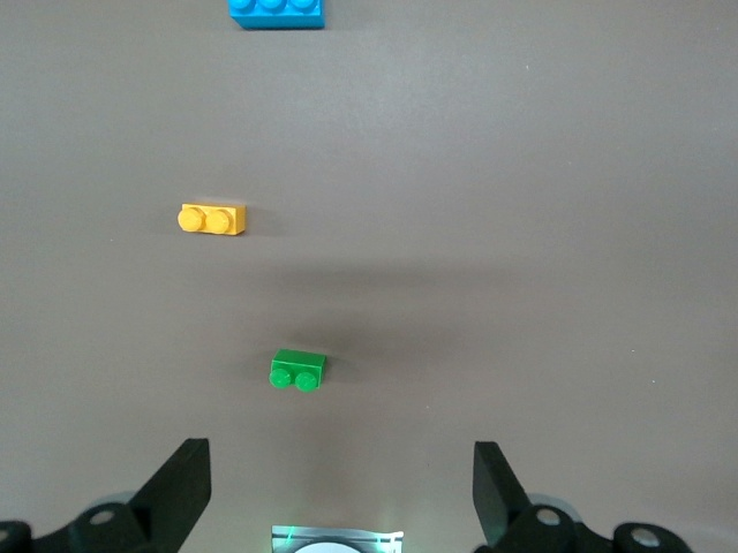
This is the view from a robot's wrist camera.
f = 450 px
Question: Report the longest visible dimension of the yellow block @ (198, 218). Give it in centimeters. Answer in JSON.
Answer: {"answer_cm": 7.5}

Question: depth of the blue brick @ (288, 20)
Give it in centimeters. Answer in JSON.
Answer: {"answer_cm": 46.5}

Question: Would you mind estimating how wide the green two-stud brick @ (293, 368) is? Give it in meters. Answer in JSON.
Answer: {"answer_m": 0.063}

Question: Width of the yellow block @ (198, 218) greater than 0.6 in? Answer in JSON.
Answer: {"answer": true}

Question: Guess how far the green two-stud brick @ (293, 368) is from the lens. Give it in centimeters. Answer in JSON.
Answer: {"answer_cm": 54.4}

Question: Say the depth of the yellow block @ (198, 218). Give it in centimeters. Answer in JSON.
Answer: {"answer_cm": 49.9}

